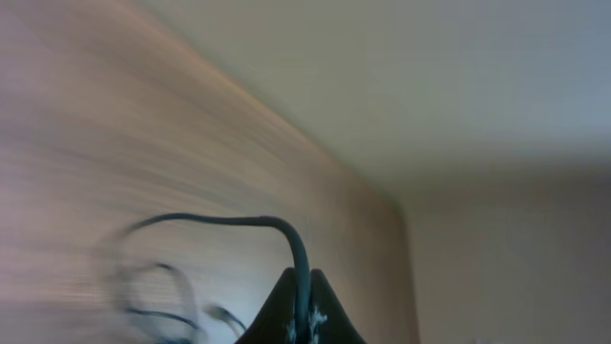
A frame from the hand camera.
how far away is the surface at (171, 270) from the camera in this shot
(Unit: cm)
38.3 centimeters, roughly.
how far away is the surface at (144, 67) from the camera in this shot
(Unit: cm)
41.7 centimeters, roughly.
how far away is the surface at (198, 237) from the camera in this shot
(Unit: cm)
42.4 centimeters, roughly.
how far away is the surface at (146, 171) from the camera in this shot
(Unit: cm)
38.6 centimeters, roughly.
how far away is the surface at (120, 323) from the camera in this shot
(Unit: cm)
32.5 centimeters, roughly.
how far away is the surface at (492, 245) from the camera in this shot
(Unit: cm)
95.4 centimeters, roughly.
